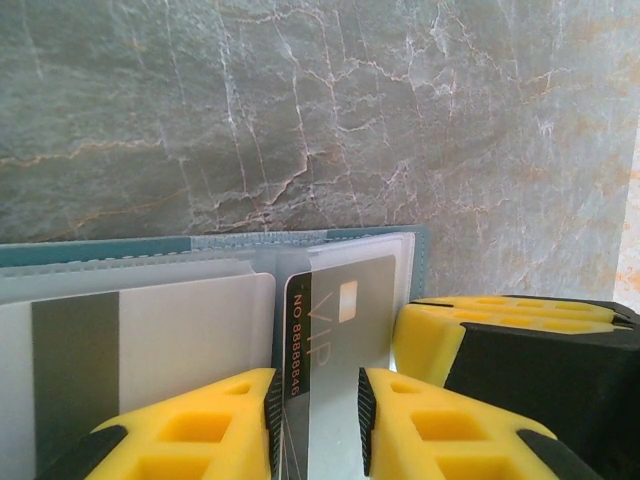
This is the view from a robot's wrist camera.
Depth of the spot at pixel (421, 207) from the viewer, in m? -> 0.155m
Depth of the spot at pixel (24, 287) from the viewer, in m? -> 0.062m
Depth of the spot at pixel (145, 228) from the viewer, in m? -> 0.082m
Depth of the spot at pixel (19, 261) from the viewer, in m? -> 0.067m
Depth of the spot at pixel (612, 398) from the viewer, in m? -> 0.085m
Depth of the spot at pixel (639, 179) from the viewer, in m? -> 0.521m
